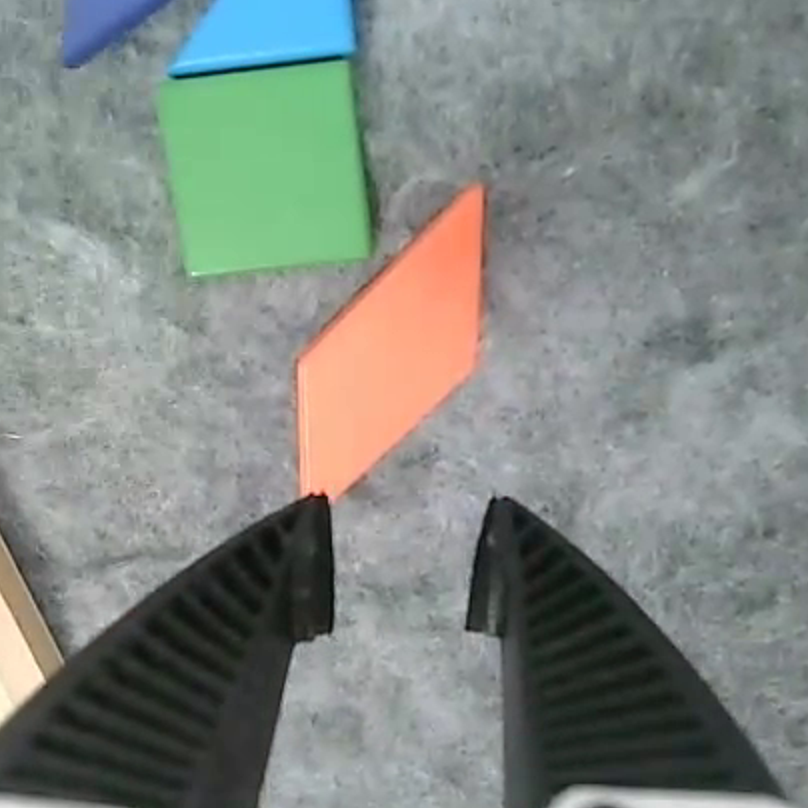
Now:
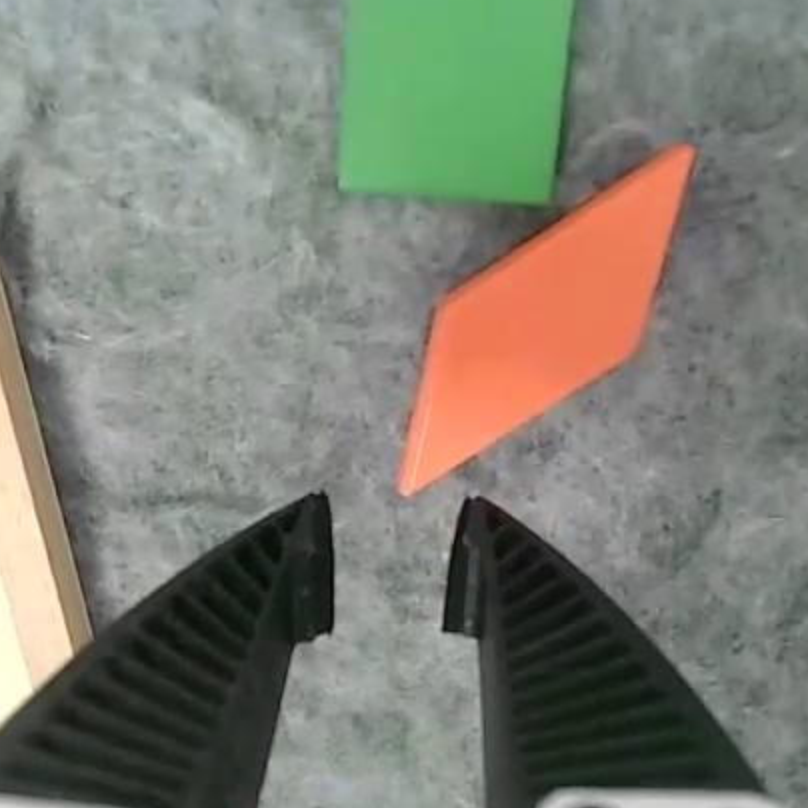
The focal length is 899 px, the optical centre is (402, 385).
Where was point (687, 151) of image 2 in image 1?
[479, 187]
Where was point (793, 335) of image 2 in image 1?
[617, 324]
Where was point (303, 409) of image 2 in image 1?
[209, 464]
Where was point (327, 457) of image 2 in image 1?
[238, 500]
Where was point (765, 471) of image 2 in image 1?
[618, 446]
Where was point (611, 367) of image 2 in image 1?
[457, 383]
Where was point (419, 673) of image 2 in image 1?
[356, 671]
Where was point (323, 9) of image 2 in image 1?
[147, 126]
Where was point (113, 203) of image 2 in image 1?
[12, 321]
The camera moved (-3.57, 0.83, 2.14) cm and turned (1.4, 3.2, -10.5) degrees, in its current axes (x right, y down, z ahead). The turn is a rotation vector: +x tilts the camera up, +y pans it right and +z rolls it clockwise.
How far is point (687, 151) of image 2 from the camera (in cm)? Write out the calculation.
Match in image 1: (479, 187)
Lens distortion: small
Without the rotation = (479, 187) rotated by (-1.4, -3.2, 10.5) degrees = (461, 223)
Disparity in x = 461 - 687 = -226 px
Pixels from centre = 461 - 402 = 59 px
Depth = (focal length × move right - pixels from centre × move ahead) / disparity = (899 × (-3.57) - 59 × 2.14) / (-226) = (-3209.43 - 126.26) / (-226) = -3335.69 / (-226) = 14.8 cm
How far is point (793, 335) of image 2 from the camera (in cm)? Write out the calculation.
Match in image 1: (617, 324)
Lens distortion: small
Without the rotation = (617, 324) rotated by (-1.4, -3.2, 10.5) degrees = (570, 382)
Disparity in x = 570 - 793 = -223 px
Pixels from centre = 570 - 402 = 168 px
Depth = (focal length × move right - pixels from centre × move ahead) / disparity = (899 × (-3.57) - 168 × 2.14) / (-223) = (-3209.43 - 359.52) / (-223) = -3568.95 / (-223) = 16.0 cm
